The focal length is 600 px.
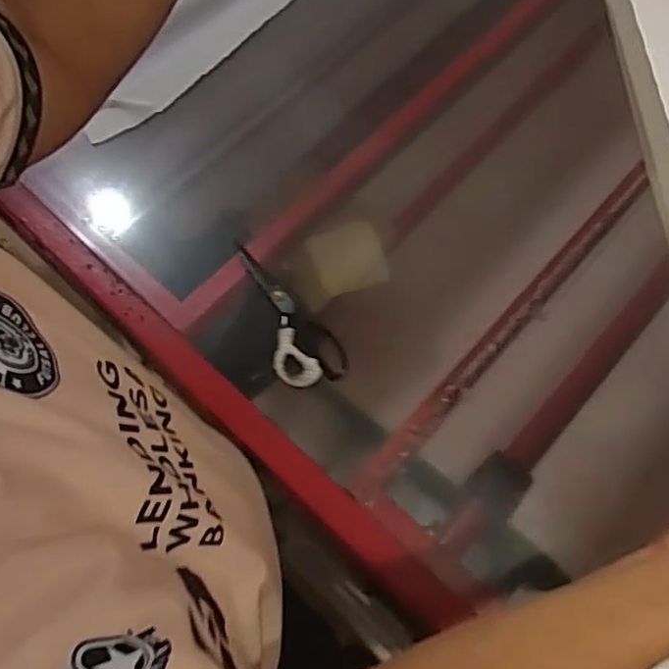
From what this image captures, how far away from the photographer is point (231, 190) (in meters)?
1.229

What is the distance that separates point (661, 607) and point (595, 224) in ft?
1.731

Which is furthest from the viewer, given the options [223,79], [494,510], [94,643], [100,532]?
[223,79]

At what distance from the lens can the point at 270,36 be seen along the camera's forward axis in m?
1.095

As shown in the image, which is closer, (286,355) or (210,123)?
(286,355)

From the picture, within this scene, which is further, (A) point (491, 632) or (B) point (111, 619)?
(A) point (491, 632)

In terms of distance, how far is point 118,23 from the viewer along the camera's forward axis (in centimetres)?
40.2

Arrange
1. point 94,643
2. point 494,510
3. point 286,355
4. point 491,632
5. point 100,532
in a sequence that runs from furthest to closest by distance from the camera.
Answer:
point 494,510
point 286,355
point 491,632
point 100,532
point 94,643

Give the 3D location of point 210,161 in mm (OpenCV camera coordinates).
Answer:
(-248, -346, 1197)

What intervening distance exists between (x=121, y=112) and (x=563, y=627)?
86.7 cm

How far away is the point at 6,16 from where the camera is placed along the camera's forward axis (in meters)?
0.366

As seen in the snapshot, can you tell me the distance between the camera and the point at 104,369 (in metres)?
0.370

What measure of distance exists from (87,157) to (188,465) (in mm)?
873

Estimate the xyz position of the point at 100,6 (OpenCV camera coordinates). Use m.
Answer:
(-0.154, -0.216, 0.395)

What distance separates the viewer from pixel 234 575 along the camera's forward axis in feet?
1.381

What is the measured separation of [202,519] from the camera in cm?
39.4

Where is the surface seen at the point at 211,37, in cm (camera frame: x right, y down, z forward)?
(-19.3, -46.6, 94.2)

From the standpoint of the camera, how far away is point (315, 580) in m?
1.239

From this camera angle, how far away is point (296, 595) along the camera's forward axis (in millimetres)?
1254

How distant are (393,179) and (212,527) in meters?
0.883

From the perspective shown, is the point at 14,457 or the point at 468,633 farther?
the point at 468,633

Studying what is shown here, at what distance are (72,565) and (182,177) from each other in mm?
1040

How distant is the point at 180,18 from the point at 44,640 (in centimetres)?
103.1
